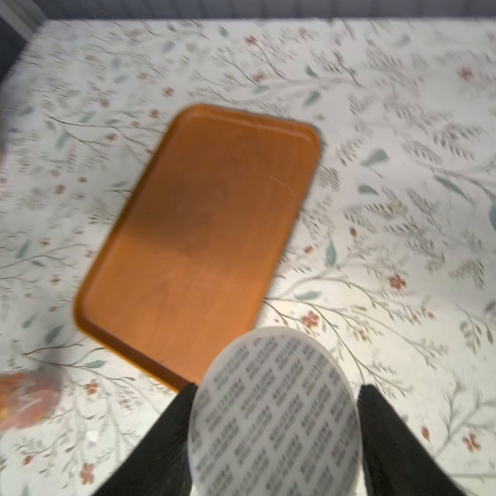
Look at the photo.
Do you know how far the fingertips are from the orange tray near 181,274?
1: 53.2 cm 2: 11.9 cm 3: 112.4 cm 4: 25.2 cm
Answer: 4
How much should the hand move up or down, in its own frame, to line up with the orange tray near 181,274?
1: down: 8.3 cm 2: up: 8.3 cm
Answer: 1
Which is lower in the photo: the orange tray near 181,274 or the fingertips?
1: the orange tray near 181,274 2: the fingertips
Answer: 2
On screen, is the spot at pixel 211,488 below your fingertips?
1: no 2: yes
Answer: 2
